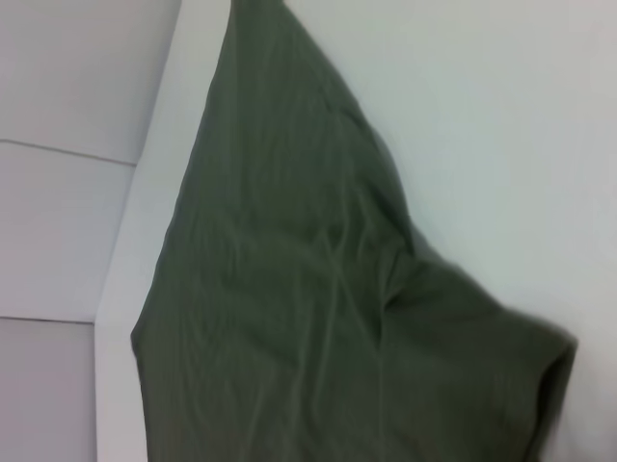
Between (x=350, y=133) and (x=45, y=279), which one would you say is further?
(x=45, y=279)

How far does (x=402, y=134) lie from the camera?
1.061ft

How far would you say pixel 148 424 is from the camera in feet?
2.368

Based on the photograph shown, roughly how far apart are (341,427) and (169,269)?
460mm

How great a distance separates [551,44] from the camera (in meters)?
0.234

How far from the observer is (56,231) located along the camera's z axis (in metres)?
1.080

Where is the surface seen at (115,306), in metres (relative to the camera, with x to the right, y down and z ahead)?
(-0.360, 0.135, 1.063)

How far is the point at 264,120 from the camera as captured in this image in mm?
503

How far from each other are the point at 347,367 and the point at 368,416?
0.109ft

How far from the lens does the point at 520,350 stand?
22.6 cm

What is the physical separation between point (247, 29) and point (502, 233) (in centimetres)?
40.9

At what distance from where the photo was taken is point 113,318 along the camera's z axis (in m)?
1.070

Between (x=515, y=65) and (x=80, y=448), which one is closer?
(x=515, y=65)

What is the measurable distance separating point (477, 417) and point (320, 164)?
0.690 feet

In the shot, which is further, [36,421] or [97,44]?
[36,421]

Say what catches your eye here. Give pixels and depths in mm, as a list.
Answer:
- shirt (289, 289): 414 mm

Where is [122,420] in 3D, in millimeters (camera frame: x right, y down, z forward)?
(-287, 283, 885)

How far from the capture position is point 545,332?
22.0 cm
